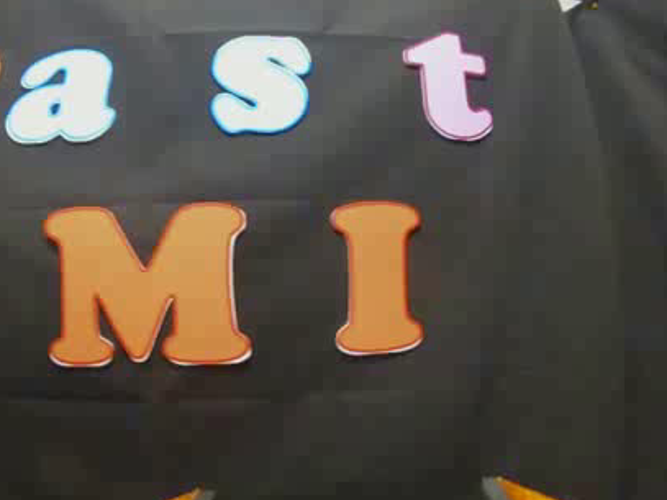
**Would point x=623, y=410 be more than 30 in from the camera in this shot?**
yes

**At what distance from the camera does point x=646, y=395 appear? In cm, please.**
Around 99.3 cm.

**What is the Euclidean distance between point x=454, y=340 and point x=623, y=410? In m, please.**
0.479 m

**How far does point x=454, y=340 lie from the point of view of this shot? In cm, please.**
Around 101.4 cm.

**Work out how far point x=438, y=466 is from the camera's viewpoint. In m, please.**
Approximately 0.969 m.

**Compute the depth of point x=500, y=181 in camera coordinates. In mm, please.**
1099 mm, roughly.

